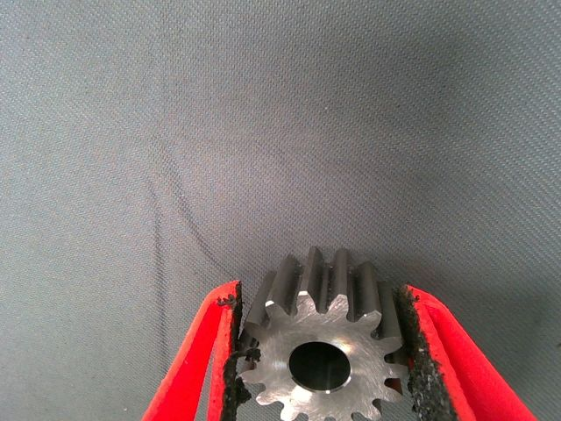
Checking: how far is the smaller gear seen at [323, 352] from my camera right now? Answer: 8.5 cm from the camera.
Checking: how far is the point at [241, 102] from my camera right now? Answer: 9.2 cm from the camera.
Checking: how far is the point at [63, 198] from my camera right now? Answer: 11.1 cm from the camera.
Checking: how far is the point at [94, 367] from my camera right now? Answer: 13.5 cm from the camera.
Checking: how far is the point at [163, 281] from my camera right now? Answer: 11.5 cm from the camera.
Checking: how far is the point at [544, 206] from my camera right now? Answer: 8.7 cm from the camera.
